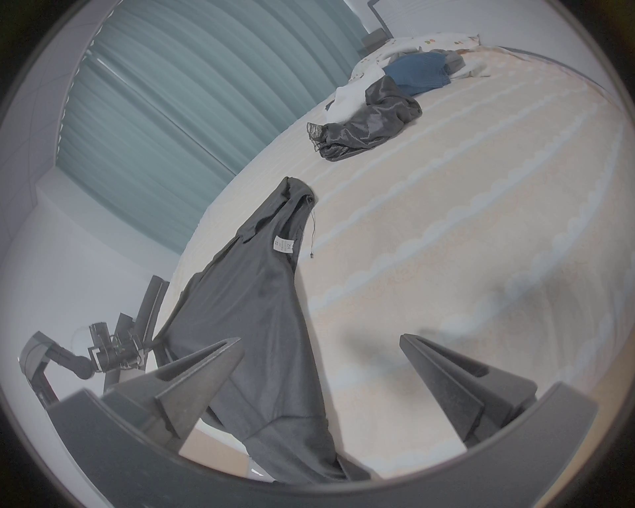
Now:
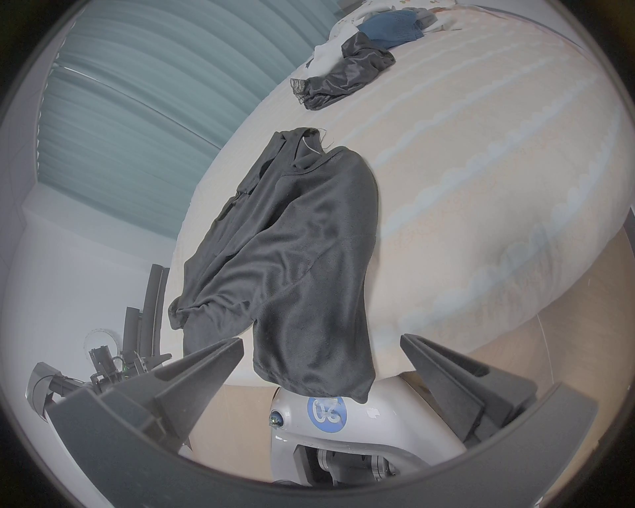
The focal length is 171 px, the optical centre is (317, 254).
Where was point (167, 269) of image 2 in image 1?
[166, 283]
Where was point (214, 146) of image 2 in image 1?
[229, 171]
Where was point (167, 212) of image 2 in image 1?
[176, 226]
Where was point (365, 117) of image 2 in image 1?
[386, 185]
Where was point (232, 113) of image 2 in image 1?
[250, 142]
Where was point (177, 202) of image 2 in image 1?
[187, 219]
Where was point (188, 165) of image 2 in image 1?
[201, 185]
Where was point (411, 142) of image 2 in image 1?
[441, 237]
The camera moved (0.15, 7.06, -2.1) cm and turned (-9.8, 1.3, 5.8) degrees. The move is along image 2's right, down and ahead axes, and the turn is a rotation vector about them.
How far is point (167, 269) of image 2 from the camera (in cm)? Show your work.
In image 1: (166, 283)
Lens distortion: too large to triangulate
Estimated depth: about 189.7 cm
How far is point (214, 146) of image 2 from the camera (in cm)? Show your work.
In image 1: (229, 171)
Lens distortion: too large to triangulate
Estimated depth: about 131.4 cm
